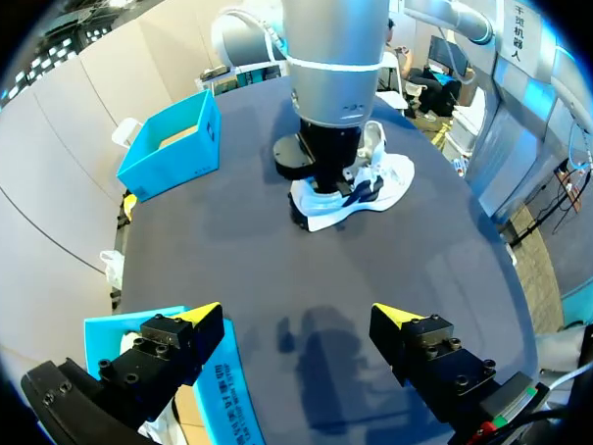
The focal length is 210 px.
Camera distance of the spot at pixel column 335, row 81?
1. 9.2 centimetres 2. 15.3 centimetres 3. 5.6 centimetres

2

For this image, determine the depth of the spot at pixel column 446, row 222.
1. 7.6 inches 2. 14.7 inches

2

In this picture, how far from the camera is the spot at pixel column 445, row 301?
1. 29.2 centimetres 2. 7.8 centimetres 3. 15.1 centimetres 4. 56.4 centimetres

1

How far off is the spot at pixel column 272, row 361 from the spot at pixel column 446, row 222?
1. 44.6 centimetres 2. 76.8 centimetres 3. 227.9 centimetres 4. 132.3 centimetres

1

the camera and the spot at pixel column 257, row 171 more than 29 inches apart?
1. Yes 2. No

2

